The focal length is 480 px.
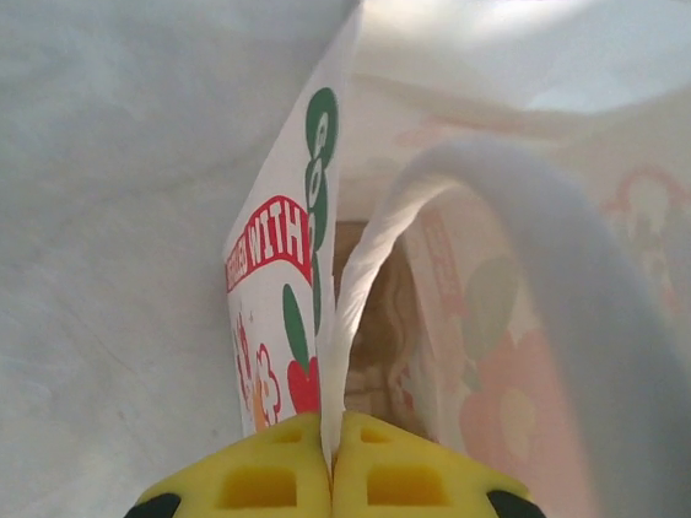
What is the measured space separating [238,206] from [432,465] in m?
0.317

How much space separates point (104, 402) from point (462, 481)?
0.296m

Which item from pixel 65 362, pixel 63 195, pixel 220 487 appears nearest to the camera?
pixel 220 487

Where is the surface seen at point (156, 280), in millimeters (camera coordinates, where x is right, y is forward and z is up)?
(-132, 331, -15)

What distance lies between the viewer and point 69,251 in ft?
1.038

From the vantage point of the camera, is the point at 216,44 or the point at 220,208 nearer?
the point at 220,208

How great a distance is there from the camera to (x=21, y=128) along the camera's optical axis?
1.070ft

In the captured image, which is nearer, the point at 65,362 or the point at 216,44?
the point at 65,362

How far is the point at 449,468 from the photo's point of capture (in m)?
0.070

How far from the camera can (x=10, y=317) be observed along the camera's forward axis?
29.4 centimetres

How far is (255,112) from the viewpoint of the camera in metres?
0.392

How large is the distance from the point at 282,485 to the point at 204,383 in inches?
10.71

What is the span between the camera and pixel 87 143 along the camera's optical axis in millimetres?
339

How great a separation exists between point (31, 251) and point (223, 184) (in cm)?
13.8

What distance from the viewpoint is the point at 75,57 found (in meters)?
0.353

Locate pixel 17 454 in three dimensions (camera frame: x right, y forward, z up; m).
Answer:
(-0.195, 0.277, -0.117)

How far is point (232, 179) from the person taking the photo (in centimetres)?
36.9
